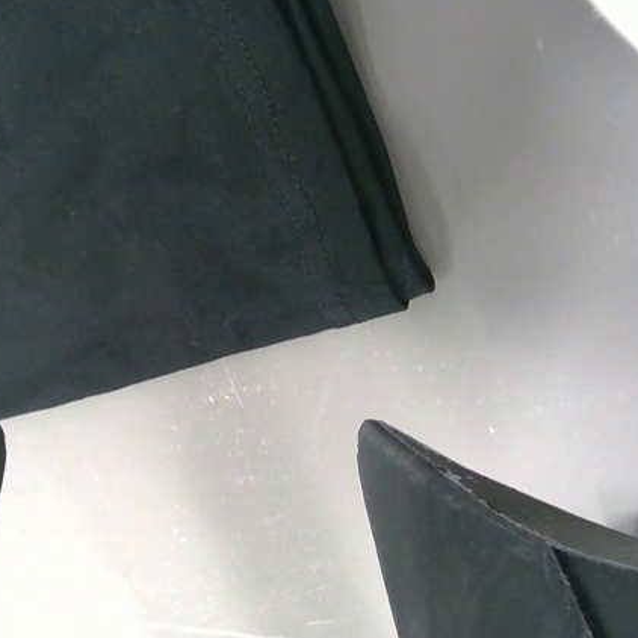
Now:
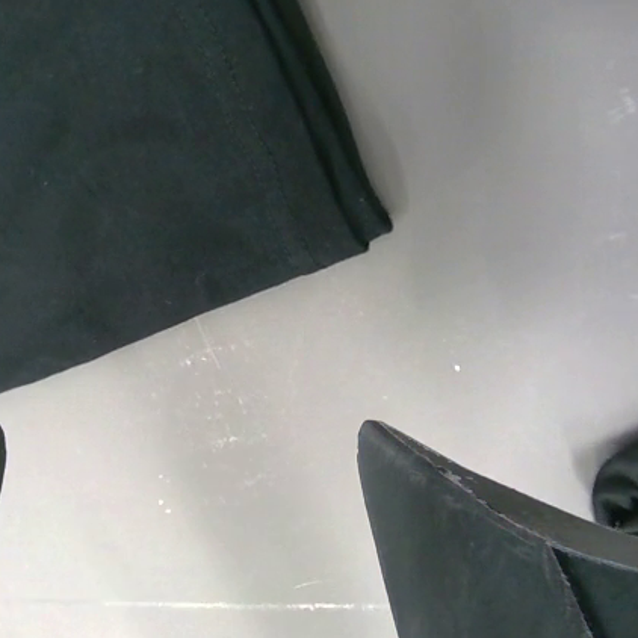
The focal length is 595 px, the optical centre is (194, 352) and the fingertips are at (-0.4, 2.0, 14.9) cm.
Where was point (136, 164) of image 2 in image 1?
[169, 202]
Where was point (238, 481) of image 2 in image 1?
[256, 518]
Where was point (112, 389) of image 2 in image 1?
[132, 419]
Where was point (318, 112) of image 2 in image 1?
[364, 169]
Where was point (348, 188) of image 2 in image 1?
[391, 246]
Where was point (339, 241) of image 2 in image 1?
[378, 298]
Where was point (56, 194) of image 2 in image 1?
[84, 225]
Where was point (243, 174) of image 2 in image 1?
[280, 223]
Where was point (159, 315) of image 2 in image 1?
[184, 354]
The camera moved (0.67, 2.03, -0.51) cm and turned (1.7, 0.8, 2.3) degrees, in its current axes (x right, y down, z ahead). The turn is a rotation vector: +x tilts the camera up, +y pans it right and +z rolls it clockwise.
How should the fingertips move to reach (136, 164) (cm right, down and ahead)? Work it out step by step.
Same point in image 1: (169, 202)
Lens distortion: small
Corrected for the turn = (169, 202) rotated by (-1.7, -0.8, -2.3) degrees = (155, 222)
Disparity in y = 222 - 164 = 58 px
Pixels from centre = 222 - 352 = -130 px
Depth = (focal length * move down - pixels from centre * move ahead) / disparity = (595 * 2.03 - (-130) * (-0.51)) / 58 = (1207.85 - 66.3) / 58 = 1141.55 / 58 = 19.7 cm
Right of the camera = (x - centre x) * depth / focal length = (136 - 194) * 19.7 / 595 = -1.9 cm
Down from the camera = (y - centre y) * depth / focal length = (164 - 352) * 19.7 / 595 = -6.2 cm
From the fingertips = (right, down, depth) - fingertips = (-1.9, -6.2, 19.7) - (-0.4, 2.0, 14.9) = (-1.5, -8.2, 4.8) cm
Would closing now pinch that exact spot? no
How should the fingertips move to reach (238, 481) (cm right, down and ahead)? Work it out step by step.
Same point in image 1: (256, 518)
Lens distortion: small
Corrected for the turn = (256, 518) rotated by (-1.7, -0.8, -2.3) degrees = (255, 534)
Disparity in y = 534 - 481 = 53 px
Pixels from centre = 534 - 352 = 182 px
Depth = (focal length * move down - pixels from centre * move ahead) / disparity = (595 * 2.03 - 182 * (-0.51)) / 53 = (1207.85 - (-92.82)) / 53 = 1300.67 / 53 = 24.5 cm
Right of the camera = (x - centre x) * depth / focal length = (238 - 194) * 24.5 / 595 = 1.8 cm
Down from the camera = (y - centre y) * depth / focal length = (481 - 352) * 24.5 / 595 = 5.3 cm
From the fingertips = (right, down, depth) - fingertips = (1.8, 5.3, 24.5) - (-0.4, 2.0, 14.9) = (2.2, 3.3, 9.6) cm
Would closing now pinch that exact spot? no
